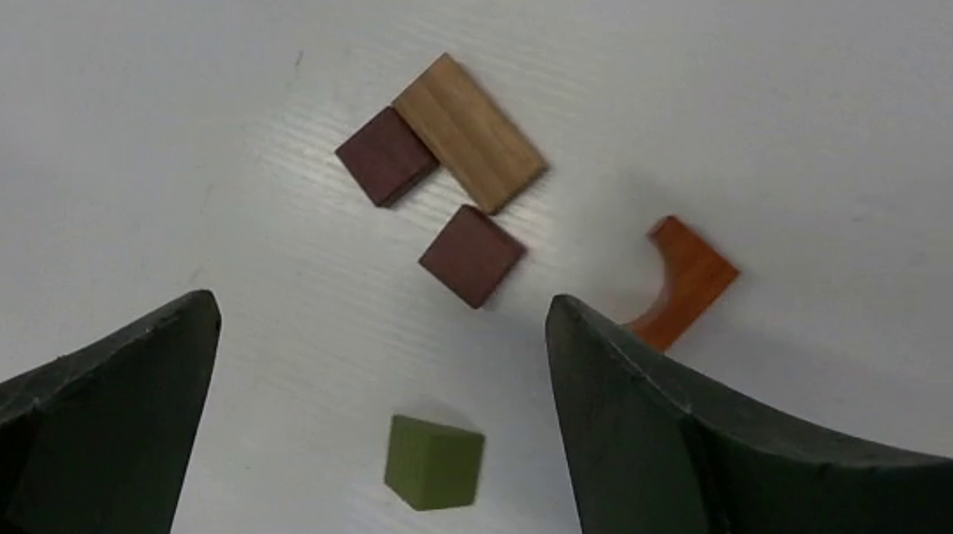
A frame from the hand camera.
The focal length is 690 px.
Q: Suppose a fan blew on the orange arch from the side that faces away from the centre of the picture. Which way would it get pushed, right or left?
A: Left.
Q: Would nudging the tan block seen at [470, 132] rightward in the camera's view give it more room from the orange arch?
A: No.
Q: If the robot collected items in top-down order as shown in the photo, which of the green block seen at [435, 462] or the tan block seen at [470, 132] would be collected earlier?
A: The tan block.
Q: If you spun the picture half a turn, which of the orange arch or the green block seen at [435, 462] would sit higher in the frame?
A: The green block.
